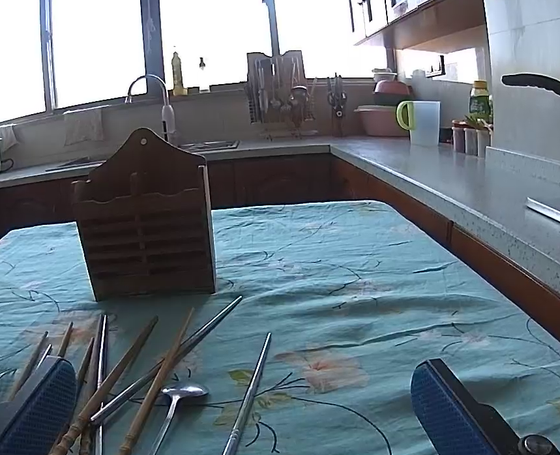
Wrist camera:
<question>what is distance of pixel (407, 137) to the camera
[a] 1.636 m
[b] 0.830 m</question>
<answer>[a]</answer>
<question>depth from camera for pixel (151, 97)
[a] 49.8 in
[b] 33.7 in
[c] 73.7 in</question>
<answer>[c]</answer>
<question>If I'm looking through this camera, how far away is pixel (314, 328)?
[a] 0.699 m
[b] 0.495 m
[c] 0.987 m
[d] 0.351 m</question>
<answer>[d]</answer>
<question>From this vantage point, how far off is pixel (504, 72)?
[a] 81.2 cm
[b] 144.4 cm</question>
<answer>[a]</answer>
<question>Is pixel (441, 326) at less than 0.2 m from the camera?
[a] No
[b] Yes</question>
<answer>[a]</answer>
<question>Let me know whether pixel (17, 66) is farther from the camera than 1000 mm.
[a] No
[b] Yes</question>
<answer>[b]</answer>
